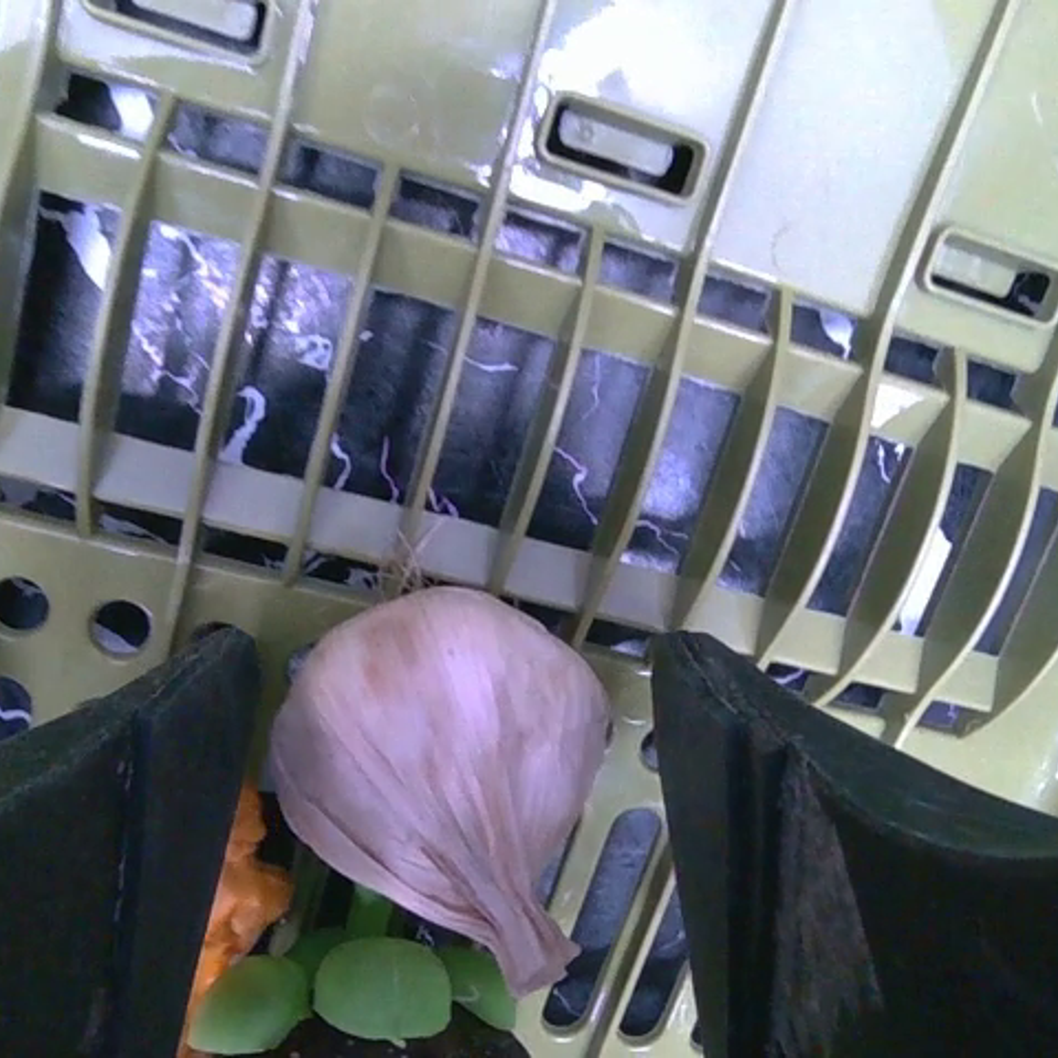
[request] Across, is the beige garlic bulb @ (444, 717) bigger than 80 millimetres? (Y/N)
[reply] N
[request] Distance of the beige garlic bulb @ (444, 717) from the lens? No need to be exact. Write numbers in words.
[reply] One hundred twenty-five millimetres
